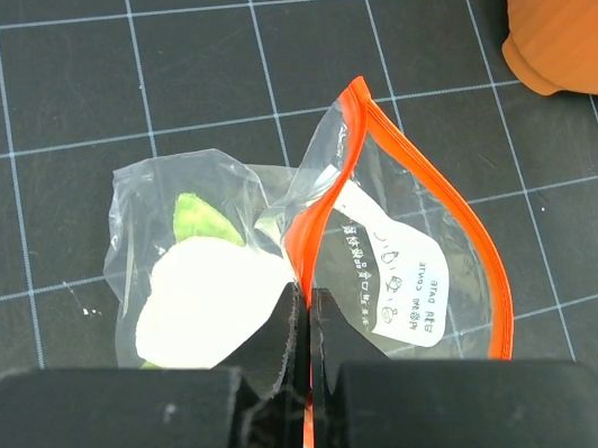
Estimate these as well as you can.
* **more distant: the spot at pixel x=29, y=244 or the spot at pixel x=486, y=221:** The spot at pixel x=486, y=221.
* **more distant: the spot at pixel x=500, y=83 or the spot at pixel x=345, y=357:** The spot at pixel x=500, y=83.
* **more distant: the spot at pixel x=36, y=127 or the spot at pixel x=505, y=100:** The spot at pixel x=505, y=100.
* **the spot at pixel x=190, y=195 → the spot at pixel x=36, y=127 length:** 5.1in.
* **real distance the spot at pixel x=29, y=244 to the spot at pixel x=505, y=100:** 16.8in.
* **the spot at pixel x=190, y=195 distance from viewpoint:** 14.2in.
